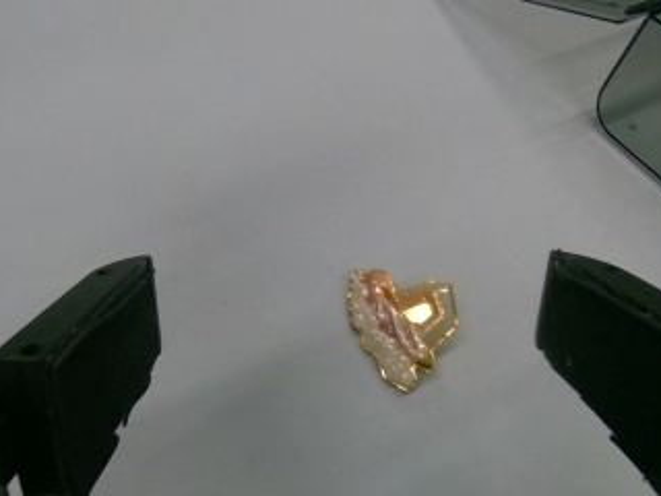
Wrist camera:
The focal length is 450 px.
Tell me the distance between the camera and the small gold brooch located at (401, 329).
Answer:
The camera is 13.8 cm from the small gold brooch located at (401, 329).
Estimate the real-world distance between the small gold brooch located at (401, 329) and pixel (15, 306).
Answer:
Just about 12.5 cm.
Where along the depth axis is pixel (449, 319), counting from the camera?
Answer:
It's about 14.1 cm away.
